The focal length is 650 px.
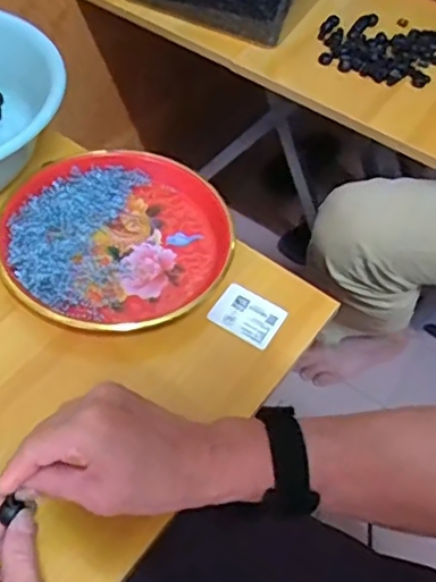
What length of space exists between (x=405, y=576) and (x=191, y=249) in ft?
1.05

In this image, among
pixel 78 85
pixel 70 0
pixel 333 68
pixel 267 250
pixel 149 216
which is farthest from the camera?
pixel 267 250

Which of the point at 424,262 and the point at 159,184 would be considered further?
the point at 424,262

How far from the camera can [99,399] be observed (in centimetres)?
39.8

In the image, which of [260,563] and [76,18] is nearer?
[260,563]

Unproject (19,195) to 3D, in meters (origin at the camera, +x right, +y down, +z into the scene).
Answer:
(-0.196, -0.094, 0.622)

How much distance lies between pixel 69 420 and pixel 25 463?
4.1 cm

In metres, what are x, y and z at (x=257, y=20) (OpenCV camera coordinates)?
(0.051, -0.350, 0.812)

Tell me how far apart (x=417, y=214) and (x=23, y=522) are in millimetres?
541

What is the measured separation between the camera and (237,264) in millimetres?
615

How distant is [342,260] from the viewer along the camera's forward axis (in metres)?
0.75

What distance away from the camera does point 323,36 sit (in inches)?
33.39

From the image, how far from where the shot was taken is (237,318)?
0.58 meters

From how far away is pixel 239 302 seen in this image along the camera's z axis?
23.20 inches

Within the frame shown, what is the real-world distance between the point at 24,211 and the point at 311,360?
0.62 meters

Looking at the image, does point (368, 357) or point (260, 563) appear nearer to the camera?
point (260, 563)

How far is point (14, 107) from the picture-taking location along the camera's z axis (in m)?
0.69

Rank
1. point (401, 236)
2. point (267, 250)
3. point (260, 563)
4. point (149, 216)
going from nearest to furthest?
point (260, 563) < point (149, 216) < point (401, 236) < point (267, 250)

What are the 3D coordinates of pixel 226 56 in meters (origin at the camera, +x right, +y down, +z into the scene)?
(0.012, -0.306, 0.818)

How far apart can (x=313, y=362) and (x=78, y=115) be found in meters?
0.58

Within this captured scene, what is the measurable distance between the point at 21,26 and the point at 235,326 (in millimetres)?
378

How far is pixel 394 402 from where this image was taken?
3.681 feet

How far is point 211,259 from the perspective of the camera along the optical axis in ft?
2.02
